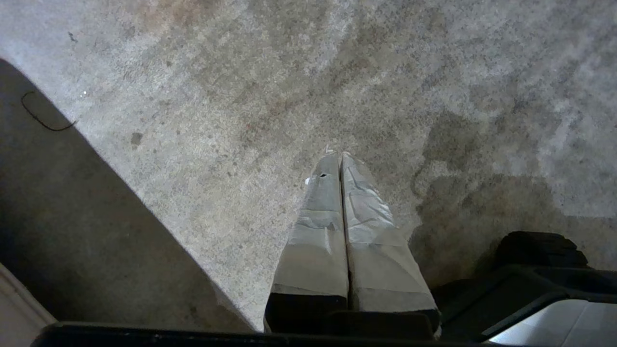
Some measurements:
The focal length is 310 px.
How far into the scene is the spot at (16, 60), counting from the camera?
About 52.8 cm
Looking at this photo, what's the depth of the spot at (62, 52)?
About 52.3 cm
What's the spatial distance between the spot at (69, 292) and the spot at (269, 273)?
About 38.3 cm
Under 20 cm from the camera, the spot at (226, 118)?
No
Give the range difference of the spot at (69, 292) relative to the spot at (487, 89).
About 8.3 cm
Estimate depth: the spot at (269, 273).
About 56.4 cm
